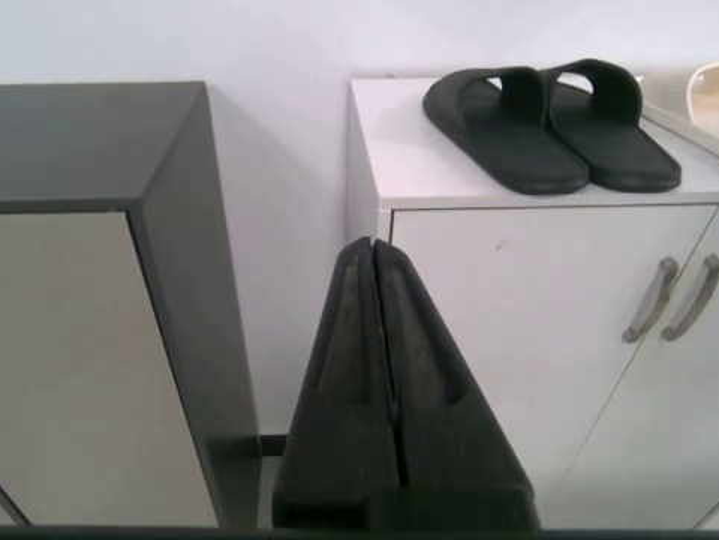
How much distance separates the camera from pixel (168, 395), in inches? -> 19 in
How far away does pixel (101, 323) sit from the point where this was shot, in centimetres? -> 42 cm
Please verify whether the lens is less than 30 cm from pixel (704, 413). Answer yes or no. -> no
